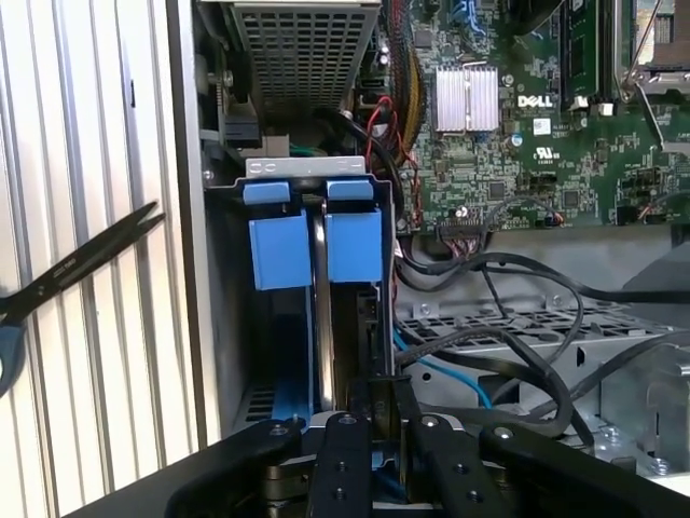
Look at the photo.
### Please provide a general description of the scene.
The photo looks down into an open computer chassis containing a green circuit board, bundled cables and a bay with blue parts. A black gripper reaches in from the bottom edge toward the bay. To the left, a pair of scissors rests on a pale, ridged surface.

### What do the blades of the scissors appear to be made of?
Dark-coated metal

### Need the farther of the point at <483, 214> and the point at <578, 336> from the camera.
point at <483, 214>

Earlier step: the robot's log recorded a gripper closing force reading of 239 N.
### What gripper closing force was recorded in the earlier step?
The recorded gripper closing force was 239 N.

### Give me the depth of the point at <61, 425>. (in inches) Leave out the unit.
11.7

### I wonder if the point at <348, 453> is further away from the camera than the point at <405, 362>. True or false?
False

### Of the point seen at <318, 324> and the point at <55, 263>, is the latter farther from the camera? True or false?
True

